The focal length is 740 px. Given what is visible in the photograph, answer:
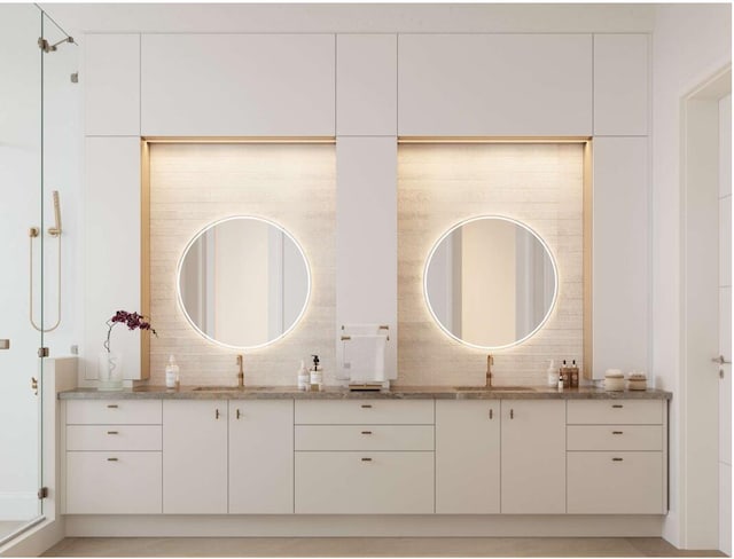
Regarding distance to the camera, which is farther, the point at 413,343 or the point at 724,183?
the point at 413,343

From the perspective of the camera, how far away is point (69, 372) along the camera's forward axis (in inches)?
170

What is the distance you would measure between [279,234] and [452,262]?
1120 mm

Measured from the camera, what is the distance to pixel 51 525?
4074 mm

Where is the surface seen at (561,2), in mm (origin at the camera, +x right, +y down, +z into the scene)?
(1138, -1621, 4336)

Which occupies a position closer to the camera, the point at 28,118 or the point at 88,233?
the point at 28,118

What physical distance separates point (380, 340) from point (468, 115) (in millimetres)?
1461

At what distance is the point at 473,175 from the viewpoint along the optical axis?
15.6 feet

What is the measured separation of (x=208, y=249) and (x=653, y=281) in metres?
2.75

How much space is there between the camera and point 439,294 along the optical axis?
15.4 feet

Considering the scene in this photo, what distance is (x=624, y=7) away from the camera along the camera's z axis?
4.43 metres

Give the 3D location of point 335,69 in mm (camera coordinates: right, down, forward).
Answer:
(-190, -1271, 4473)

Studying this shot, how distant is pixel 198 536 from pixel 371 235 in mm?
2011

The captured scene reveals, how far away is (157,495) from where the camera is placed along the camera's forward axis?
417 centimetres

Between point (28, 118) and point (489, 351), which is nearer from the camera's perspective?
point (28, 118)

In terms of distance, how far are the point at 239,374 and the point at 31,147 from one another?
175cm

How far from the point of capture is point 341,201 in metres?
4.46

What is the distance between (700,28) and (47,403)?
4.04m

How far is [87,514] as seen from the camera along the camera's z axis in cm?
423

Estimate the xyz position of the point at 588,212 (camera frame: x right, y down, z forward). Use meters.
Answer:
(1.37, -0.42, 4.58)

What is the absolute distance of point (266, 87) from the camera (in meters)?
4.48
